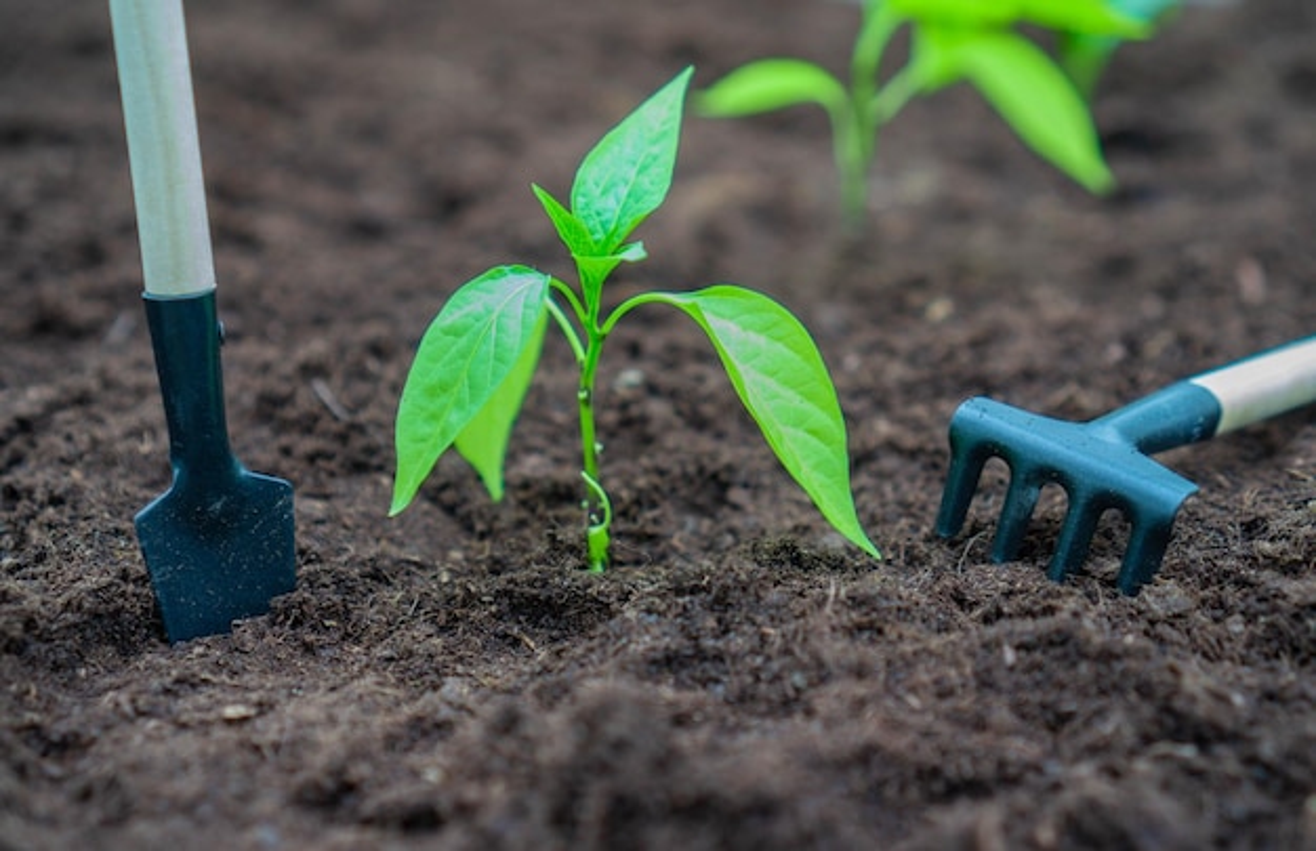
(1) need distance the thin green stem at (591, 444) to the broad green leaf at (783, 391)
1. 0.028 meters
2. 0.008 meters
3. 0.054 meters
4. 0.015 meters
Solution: 3. 0.054 meters
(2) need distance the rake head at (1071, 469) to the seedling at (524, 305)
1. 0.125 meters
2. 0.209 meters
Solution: 1. 0.125 meters
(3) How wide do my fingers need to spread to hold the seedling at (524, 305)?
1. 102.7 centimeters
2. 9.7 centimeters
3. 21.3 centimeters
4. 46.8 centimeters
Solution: 2. 9.7 centimeters
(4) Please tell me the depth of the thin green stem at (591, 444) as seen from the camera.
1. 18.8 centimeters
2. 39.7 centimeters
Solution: 2. 39.7 centimeters
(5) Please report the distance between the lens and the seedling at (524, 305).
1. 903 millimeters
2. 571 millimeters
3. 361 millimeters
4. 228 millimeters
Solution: 3. 361 millimeters
